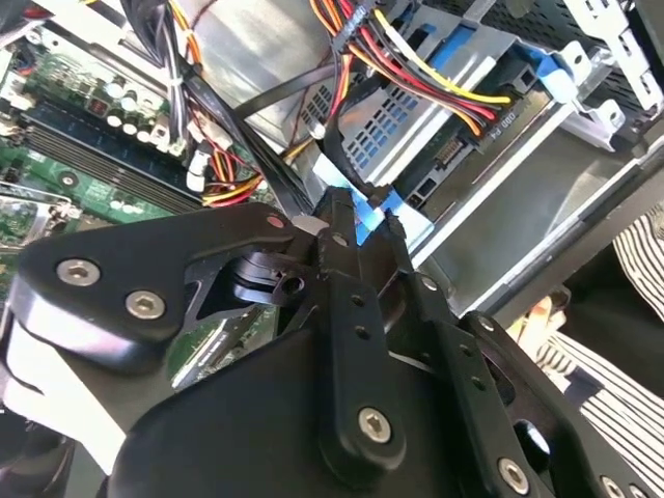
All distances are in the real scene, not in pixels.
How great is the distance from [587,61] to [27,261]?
0.180 m

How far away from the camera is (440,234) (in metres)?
0.188

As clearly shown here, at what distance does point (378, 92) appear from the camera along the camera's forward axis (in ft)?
0.670

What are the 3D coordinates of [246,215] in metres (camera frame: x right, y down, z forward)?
(-0.022, -0.008, 0.108)

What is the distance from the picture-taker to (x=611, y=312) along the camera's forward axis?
667mm

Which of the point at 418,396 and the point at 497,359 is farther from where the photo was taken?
the point at 497,359

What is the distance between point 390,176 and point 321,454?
0.127 metres

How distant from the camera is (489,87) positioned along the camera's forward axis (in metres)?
0.158

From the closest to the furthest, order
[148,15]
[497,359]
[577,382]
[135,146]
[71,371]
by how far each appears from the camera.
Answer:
[71,371] < [497,359] < [148,15] < [135,146] < [577,382]

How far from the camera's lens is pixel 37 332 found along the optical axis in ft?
0.212

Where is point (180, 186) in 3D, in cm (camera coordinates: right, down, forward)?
(-9.4, -3.8, 25.8)

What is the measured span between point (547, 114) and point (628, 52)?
3.3cm

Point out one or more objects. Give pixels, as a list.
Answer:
- flat light-blue disk wire [365, 221]

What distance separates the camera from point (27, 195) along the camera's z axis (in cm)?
25.8

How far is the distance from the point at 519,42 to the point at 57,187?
0.898 ft

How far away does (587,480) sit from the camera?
7.6cm

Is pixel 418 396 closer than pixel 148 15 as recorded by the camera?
Yes

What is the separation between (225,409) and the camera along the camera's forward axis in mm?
62
